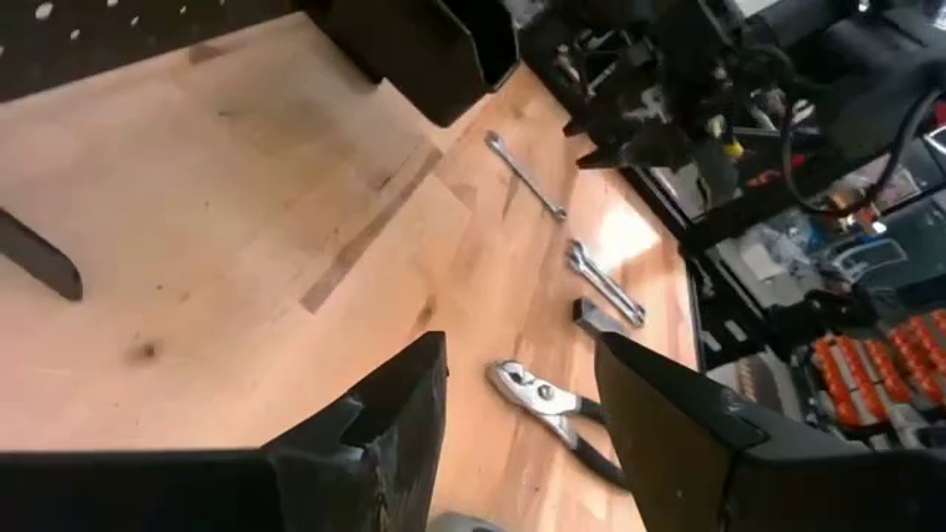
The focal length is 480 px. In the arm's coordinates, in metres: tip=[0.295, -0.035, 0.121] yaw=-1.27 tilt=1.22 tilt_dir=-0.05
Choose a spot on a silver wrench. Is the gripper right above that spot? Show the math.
Silver wrench: pixel (577, 260)
Spot straight below the gripper: (276, 485)
Offset right in the image ~ 0.205 m
Offset up in the image ~ 0.233 m
Image right, in the arm's axes = (cos(yaw), sin(yaw)) = (cos(-1.27), sin(-1.27)) = (0.296, -0.955)
Image up, in the arm's axes = (-sin(yaw), cos(yaw)) = (0.955, 0.296)
Move = offset right * image right + offset up * image up = 0.205 * (0.296, -0.955) + 0.233 * (0.955, 0.296) = (0.283, -0.127) m
New position = tip + move = (0.295, -0.035) + (0.283, -0.127) = (0.578, -0.162) m
Length of the move = sqrt(0.283**2 + (-0.127)**2) = 0.310 m
Lined up (within 0.02 m)? 0.310 >= 0.02, so no
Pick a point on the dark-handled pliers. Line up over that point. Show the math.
Dark-handled pliers: pixel (550, 401)
Spot straight below the gripper: (276, 485)
Offset right in the image ~ 0.153 m
Offset up in the image ~ 0.082 m
Image right, in the arm's axes = (cos(yaw), sin(yaw)) = (cos(-1.27), sin(-1.27)) = (0.296, -0.955)
Image up, in the arm's axes = (-sin(yaw), cos(yaw)) = (0.955, 0.296)
Move = offset right * image right + offset up * image up = 0.153 * (0.296, -0.955) + 0.082 * (0.955, 0.296) = (0.124, -0.122) m
New position = tip + move = (0.295, -0.035) + (0.124, -0.122) = (0.419, -0.157) m
Length of the move = sqrt(0.124**2 + (-0.122)**2) = 0.174 m
Lined up to begin with (within 0.02 m)? 0.174 >= 0.02, so no
